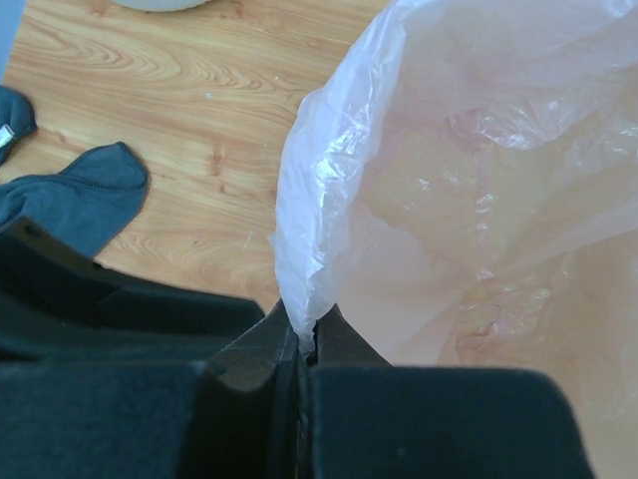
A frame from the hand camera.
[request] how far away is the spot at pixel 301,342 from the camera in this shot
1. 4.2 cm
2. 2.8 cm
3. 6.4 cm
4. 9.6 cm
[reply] 4
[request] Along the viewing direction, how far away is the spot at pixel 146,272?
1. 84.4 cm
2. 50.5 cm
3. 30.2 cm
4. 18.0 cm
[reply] 2
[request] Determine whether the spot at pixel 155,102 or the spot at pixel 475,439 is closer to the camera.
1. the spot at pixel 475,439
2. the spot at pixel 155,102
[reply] 1
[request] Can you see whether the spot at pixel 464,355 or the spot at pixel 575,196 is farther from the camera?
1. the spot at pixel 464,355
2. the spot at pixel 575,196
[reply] 1
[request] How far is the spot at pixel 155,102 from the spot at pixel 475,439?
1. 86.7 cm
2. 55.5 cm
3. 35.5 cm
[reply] 2
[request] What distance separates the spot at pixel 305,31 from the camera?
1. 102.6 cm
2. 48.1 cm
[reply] 2
